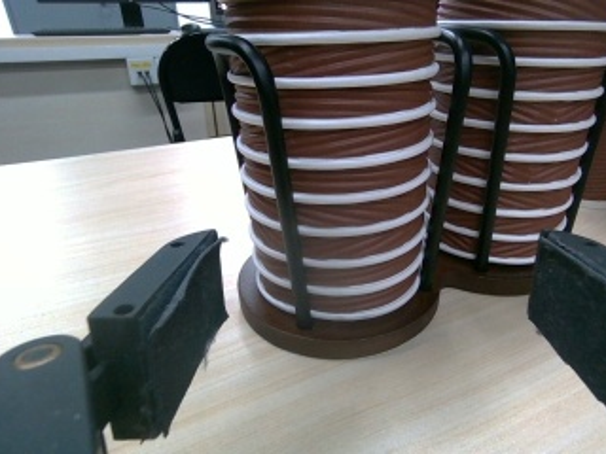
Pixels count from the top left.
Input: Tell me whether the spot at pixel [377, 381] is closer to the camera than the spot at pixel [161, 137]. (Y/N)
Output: Y
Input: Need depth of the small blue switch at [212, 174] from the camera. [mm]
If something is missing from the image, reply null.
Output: null
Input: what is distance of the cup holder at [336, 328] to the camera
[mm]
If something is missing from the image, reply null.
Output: 183
